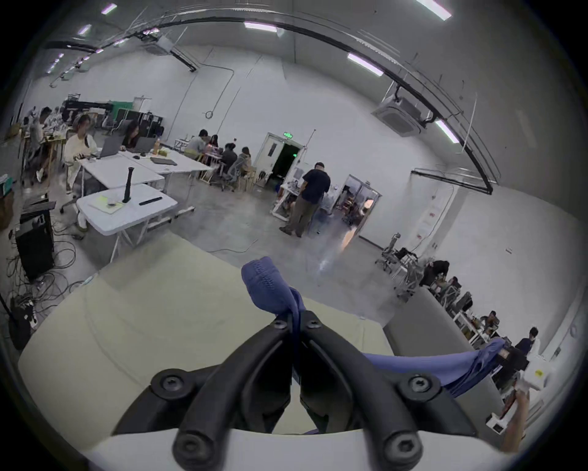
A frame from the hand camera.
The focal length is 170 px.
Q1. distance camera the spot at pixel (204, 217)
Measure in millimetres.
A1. The depth of the spot at pixel (204, 217) is 2539 millimetres.

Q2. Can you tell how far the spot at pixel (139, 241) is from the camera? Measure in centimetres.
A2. The camera sees the spot at pixel (139, 241) at a depth of 83.2 centimetres.

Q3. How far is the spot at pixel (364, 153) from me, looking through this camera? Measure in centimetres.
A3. The distance between the lens and the spot at pixel (364, 153) is 599.3 centimetres.

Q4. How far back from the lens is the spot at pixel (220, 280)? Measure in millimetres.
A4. The spot at pixel (220, 280) lies at roughly 993 millimetres from the camera.

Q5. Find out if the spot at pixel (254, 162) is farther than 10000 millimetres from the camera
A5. No

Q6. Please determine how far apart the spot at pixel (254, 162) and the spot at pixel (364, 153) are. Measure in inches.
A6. The real-world distance between the spot at pixel (254, 162) and the spot at pixel (364, 153) is approximately 169.6 inches.

